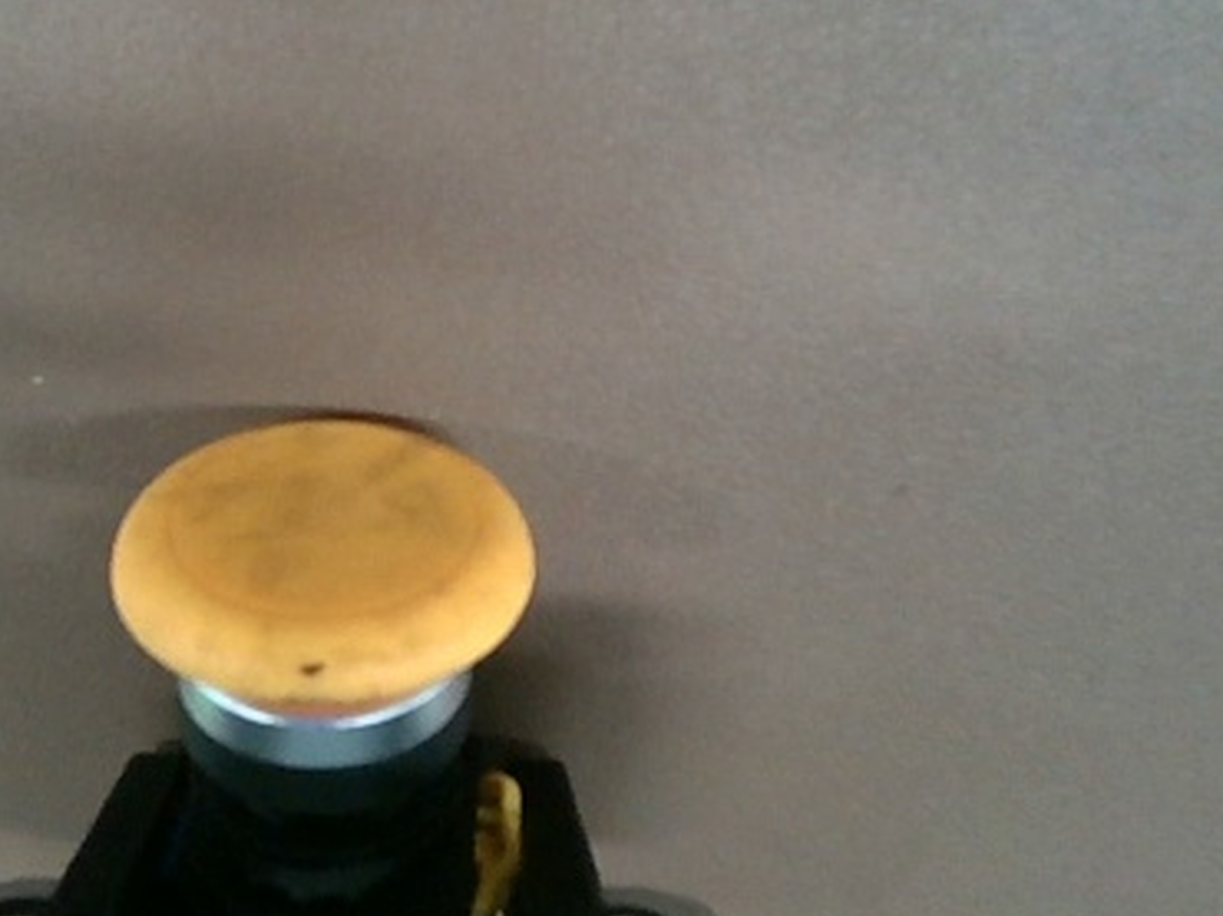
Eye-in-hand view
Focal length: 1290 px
What gripper opening do I need for the button, in mm? Roughly is fine.

38mm.

Depth of the button from the viewer, in mm? Roughly is fine.

113mm.

